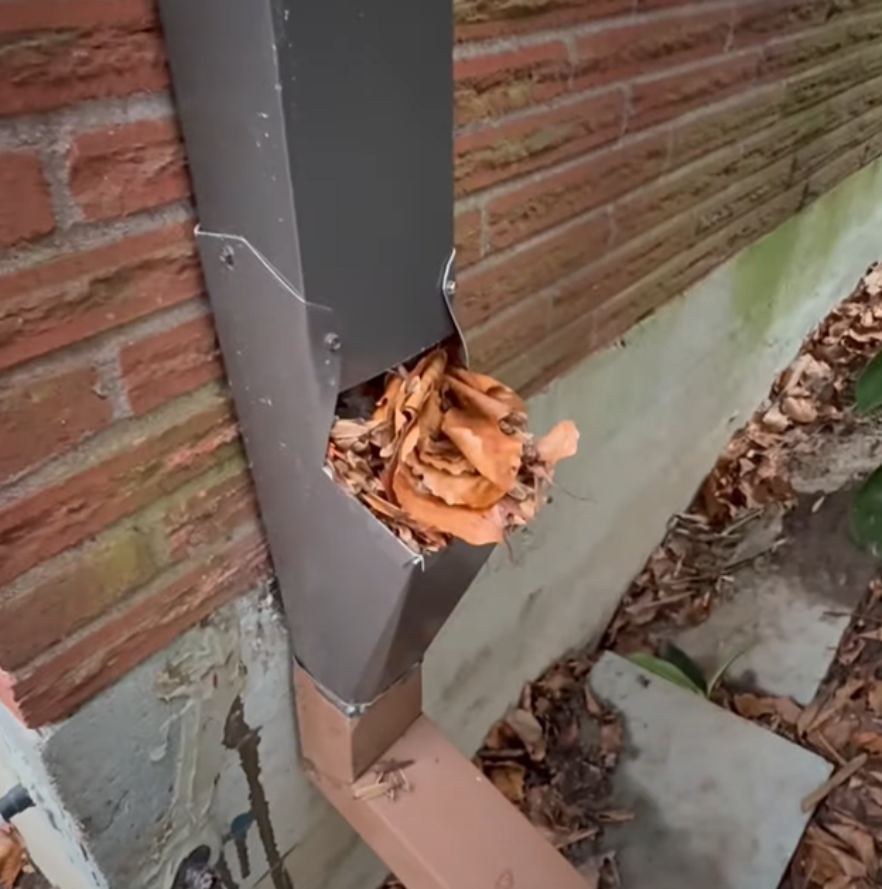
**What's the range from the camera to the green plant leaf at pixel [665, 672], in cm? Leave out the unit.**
165.2

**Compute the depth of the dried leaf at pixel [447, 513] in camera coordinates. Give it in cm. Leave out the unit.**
92.0

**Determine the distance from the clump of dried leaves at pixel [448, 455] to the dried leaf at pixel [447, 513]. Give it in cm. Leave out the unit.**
4.0

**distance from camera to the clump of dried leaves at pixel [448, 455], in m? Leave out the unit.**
0.927

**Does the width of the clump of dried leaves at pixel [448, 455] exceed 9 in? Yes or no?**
No

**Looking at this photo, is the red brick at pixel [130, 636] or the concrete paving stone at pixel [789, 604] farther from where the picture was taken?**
concrete paving stone

